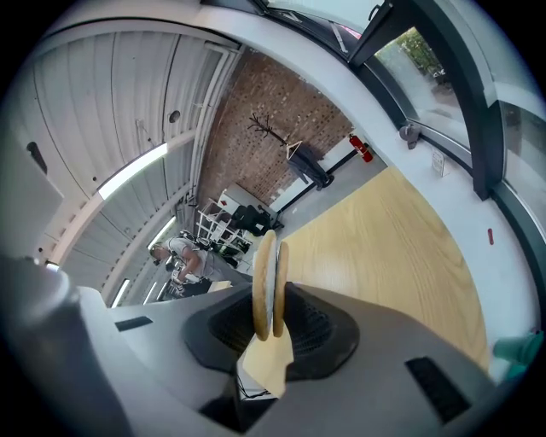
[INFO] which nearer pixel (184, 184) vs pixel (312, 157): pixel (312, 157)
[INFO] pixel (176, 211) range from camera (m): 3.67
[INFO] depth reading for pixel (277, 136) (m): 1.88
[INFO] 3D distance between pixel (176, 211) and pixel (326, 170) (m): 4.51
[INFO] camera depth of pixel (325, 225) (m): 0.45
